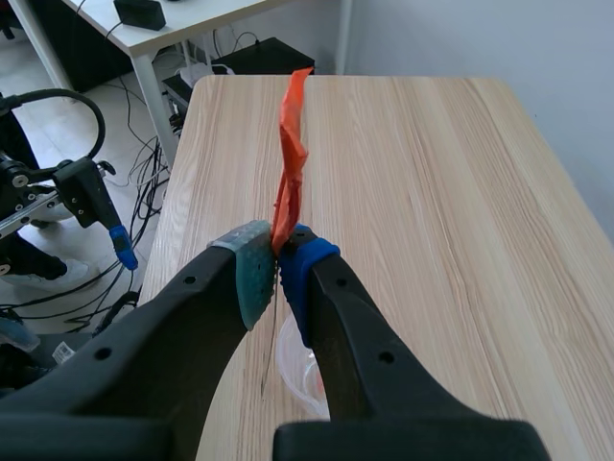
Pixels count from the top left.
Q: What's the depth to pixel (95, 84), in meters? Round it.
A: 1.91 metres
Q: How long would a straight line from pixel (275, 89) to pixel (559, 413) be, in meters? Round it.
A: 0.62 metres
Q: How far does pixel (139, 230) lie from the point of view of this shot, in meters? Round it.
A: 1.28 metres
